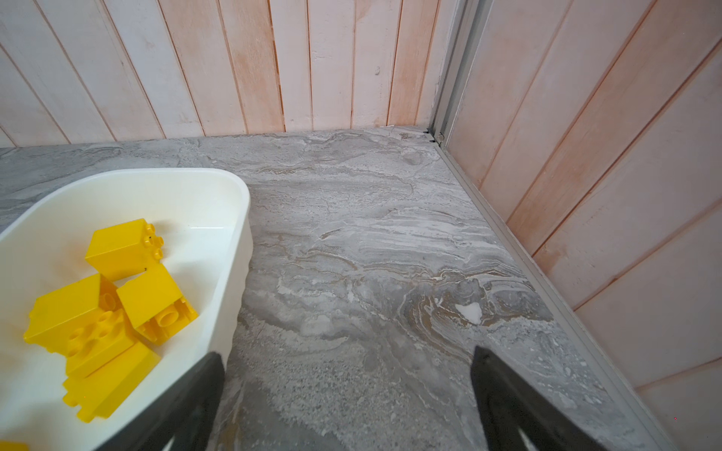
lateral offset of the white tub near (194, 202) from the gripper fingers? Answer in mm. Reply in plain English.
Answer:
Compared with the fingertips, the white tub sits off to the side by 142 mm to the left.
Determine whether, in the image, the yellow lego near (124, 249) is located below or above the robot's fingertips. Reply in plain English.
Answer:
The yellow lego near (124, 249) appears above the robot's fingertips in the image.
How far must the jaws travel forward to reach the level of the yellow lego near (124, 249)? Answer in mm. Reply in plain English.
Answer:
To be level with the yellow lego near (124, 249), the gripper must still advance 121 mm.
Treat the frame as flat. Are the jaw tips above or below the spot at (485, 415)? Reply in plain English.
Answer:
The jaw tips appear above the spot at (485, 415) in the frame.
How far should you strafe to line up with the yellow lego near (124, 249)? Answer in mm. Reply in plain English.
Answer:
The lateral move that lines the hand up with the yellow lego near (124, 249) is 184 mm to the left.
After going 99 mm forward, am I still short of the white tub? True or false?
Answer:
true
